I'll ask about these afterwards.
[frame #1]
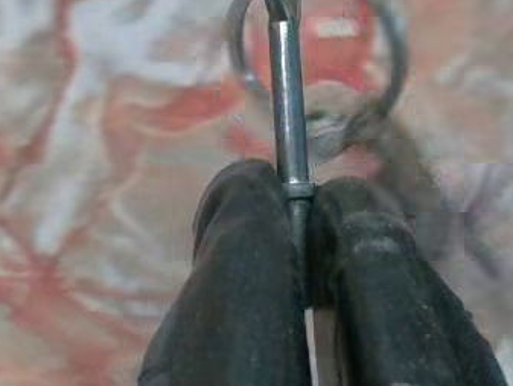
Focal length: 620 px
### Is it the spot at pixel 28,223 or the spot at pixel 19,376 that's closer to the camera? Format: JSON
{"value": "spot at pixel 28,223"}

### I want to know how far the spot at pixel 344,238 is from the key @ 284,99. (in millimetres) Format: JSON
{"value_mm": 34}

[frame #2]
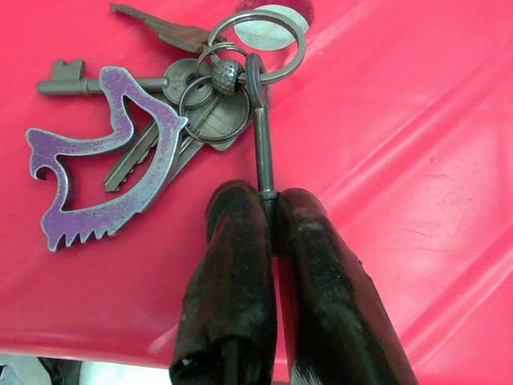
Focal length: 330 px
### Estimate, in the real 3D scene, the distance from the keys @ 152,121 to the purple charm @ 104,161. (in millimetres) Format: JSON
{"value_mm": 22}

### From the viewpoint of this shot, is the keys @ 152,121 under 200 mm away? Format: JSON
{"value": true}

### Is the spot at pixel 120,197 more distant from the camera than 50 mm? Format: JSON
{"value": true}

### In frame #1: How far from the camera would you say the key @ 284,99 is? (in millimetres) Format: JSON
{"value_mm": 100}

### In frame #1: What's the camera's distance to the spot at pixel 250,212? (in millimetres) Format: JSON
{"value_mm": 83}

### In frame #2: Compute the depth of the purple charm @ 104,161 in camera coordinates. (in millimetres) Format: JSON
{"value_mm": 112}

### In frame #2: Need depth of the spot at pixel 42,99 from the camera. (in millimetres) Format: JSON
{"value_mm": 117}

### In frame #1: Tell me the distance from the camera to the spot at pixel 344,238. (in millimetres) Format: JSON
{"value_mm": 74}

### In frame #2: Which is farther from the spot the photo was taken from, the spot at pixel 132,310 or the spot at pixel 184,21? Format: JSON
{"value": "spot at pixel 184,21"}

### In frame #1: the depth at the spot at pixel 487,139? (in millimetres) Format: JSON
{"value_mm": 377}

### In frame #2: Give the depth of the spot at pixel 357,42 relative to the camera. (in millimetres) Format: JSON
{"value_mm": 128}

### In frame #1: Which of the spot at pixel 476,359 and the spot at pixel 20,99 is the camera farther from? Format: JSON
{"value": "spot at pixel 20,99"}

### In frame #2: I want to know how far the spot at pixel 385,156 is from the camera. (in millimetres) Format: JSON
{"value_mm": 118}

